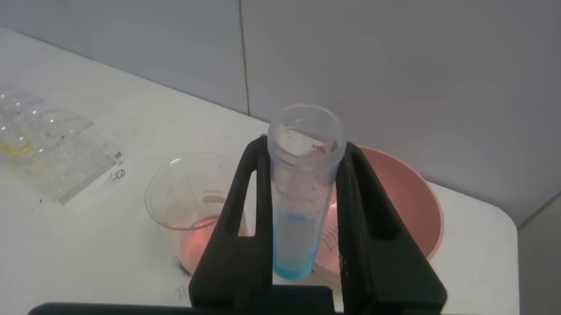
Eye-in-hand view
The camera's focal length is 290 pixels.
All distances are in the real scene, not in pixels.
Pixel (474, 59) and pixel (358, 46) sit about 11.0 centimetres from each other.
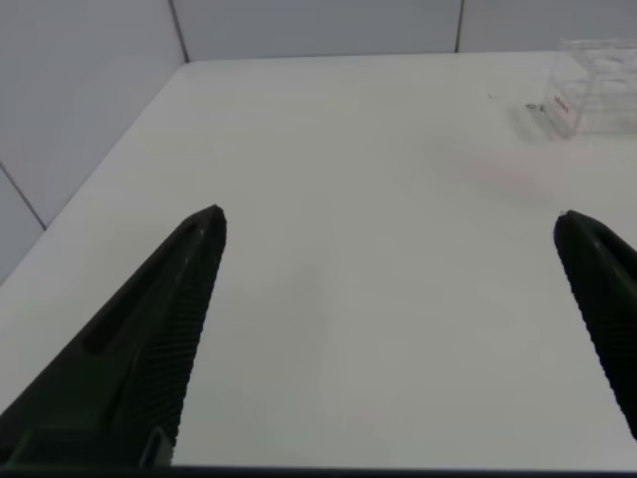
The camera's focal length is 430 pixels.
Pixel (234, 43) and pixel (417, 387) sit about 54.9 centimetres from each other.
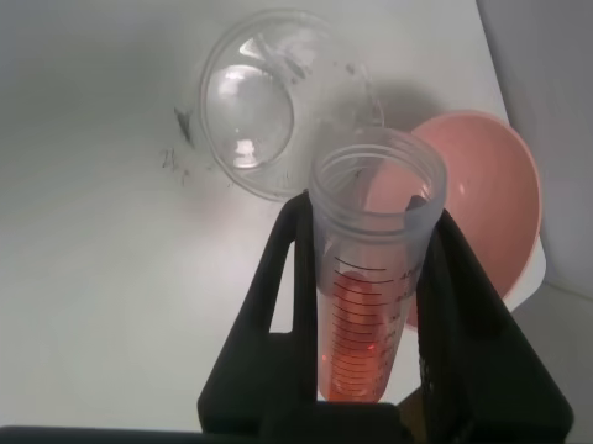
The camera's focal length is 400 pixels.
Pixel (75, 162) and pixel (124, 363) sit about 13.4 centimetres from each other.
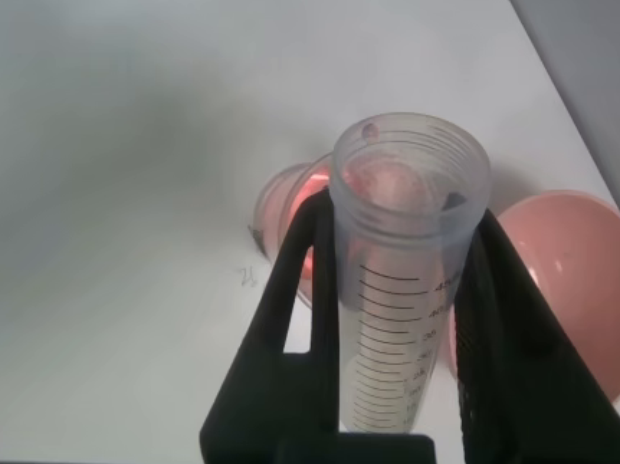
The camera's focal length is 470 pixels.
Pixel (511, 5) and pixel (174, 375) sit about 34.3 centimetres from each other.
